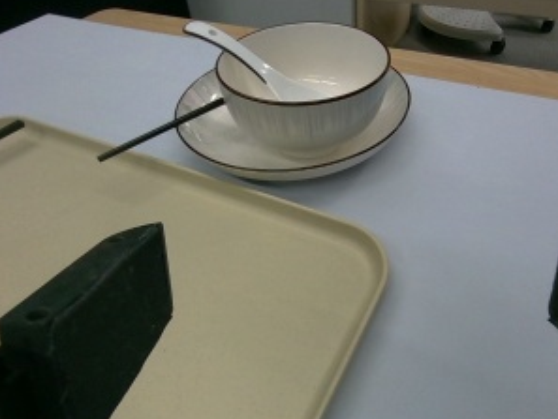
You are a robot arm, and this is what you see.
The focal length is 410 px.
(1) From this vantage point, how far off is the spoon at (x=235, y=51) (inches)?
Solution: 11.3
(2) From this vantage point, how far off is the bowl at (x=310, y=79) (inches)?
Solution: 12.5
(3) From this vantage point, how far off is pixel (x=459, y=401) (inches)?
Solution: 6.8
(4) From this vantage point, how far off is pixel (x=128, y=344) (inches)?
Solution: 3.1
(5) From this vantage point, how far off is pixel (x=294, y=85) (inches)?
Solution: 11.7
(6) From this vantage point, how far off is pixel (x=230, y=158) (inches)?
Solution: 12.1
